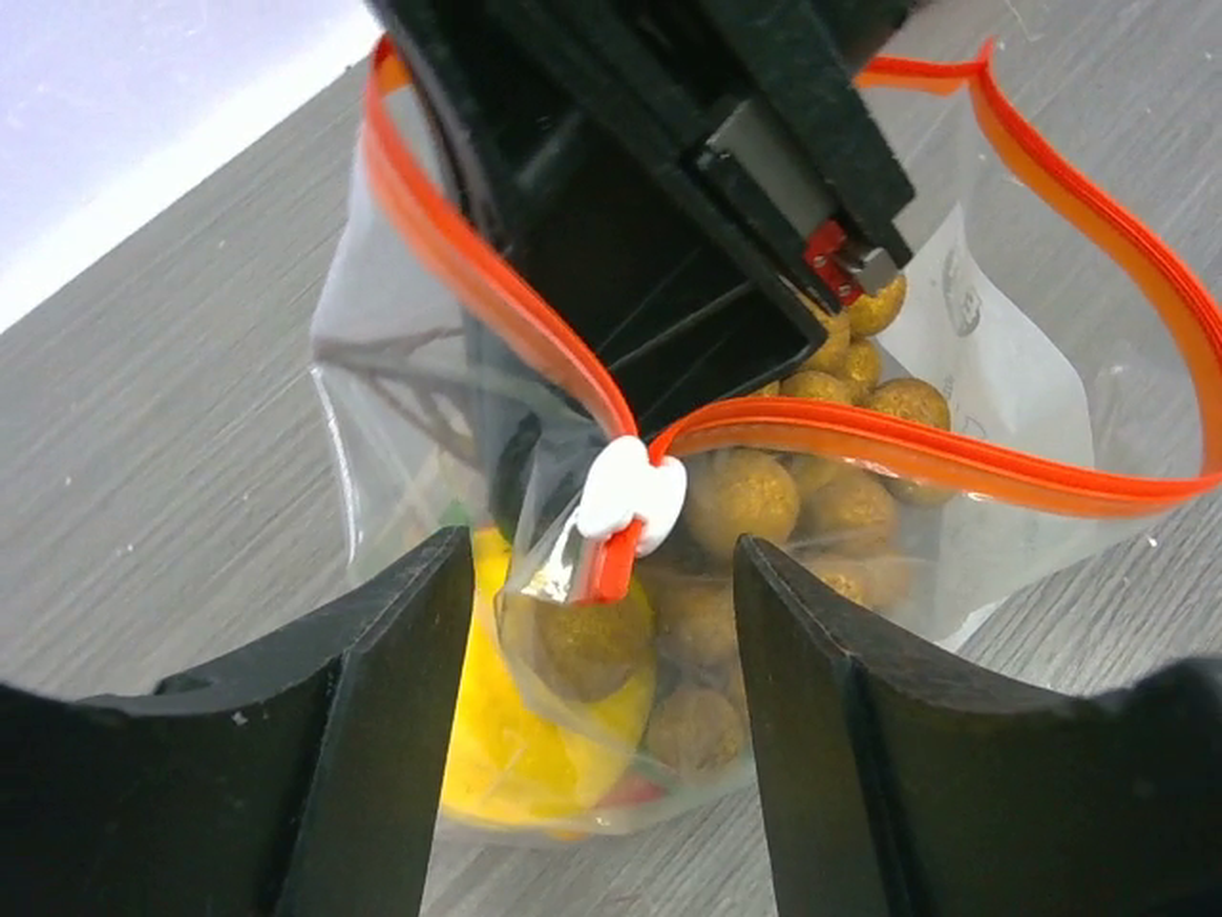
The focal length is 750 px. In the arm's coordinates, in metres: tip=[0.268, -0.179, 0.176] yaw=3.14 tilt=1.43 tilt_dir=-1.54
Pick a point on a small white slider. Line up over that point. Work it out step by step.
Small white slider: at (625, 488)
Going straight down, the gripper lands at: (699, 719)
Error right in the image: about 0.012 m (measured parallel to the ground, though from here the point appears left of the landing spot)
Error up in the image: about -0.007 m (measured parallel to the ground, though from here the point appears above the landing spot)
Image right, in the arm's axes = (cos(yaw), sin(yaw)) = (cos(3.14), sin(3.14)) = (-1.000, 0.002)
Image up, in the arm's axes = (-sin(yaw), cos(yaw)) = (-0.002, -1.000)
Move = error right * image right + error up * image up = 0.012 * (-1.000, 0.002) + (-0.007) * (-0.002, -1.000) = (-0.012, 0.007) m
New position = tip + move = (0.268, -0.179) + (-0.012, 0.007) = (0.256, -0.172) m
Length of the move = sqrt((-0.012)^2 + 0.007^2) = 0.014 m
Lined up already (within 0.02 m)? 0.014 < 0.02, so yes
